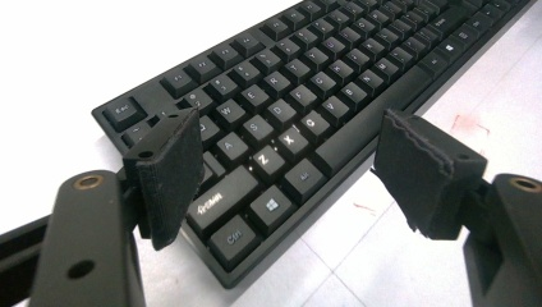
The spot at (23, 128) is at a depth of 16.9 cm.
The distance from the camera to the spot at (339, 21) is 21.3 cm.
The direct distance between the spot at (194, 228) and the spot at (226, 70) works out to 10.3 cm.
